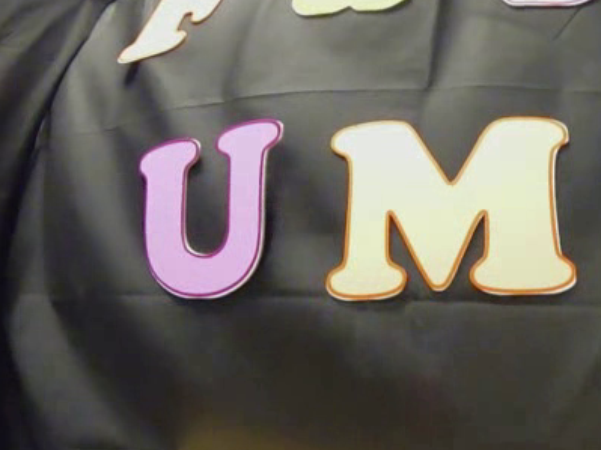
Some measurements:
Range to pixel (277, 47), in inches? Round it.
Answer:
33 inches or so.
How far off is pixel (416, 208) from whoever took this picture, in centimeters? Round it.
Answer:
The depth is 68 centimeters.
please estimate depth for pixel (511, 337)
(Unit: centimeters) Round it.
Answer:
Around 59 centimeters.
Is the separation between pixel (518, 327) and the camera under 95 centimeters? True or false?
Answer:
true
